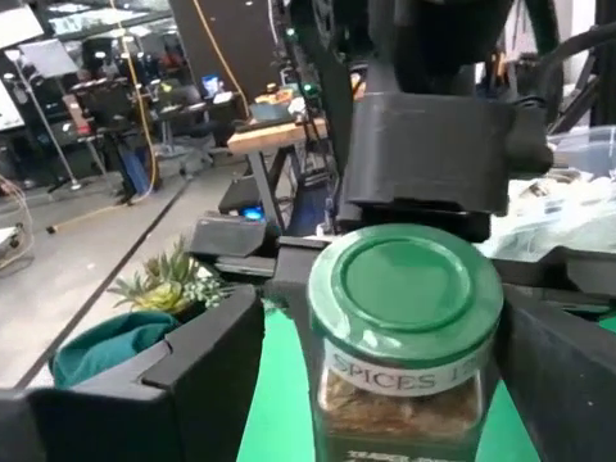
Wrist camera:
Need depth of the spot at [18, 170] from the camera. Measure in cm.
About 529.4 cm
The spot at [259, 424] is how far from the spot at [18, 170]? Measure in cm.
About 602.8 cm
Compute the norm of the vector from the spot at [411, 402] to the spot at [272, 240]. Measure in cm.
About 9.7 cm
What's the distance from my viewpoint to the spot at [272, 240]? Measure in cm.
About 17.7 cm
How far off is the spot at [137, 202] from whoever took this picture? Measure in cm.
About 467.3 cm
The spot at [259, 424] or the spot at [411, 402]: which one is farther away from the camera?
The spot at [259, 424]
